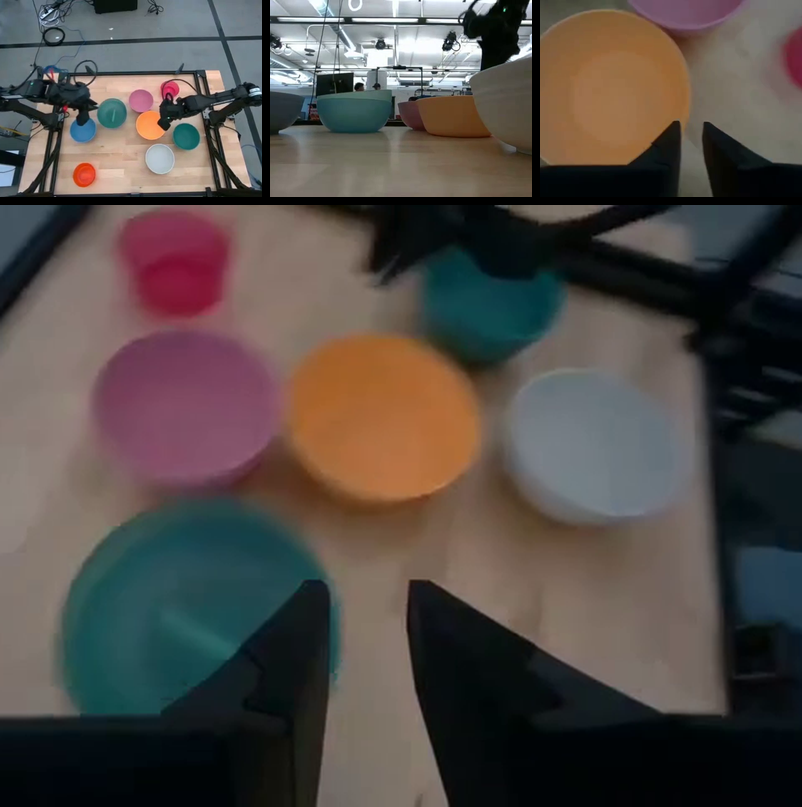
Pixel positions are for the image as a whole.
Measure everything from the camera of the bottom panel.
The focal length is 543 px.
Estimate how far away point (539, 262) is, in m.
0.362
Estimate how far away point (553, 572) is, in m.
0.483
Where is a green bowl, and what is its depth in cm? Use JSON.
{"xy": [188, 621], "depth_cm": 39.7}
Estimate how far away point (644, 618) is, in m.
0.477
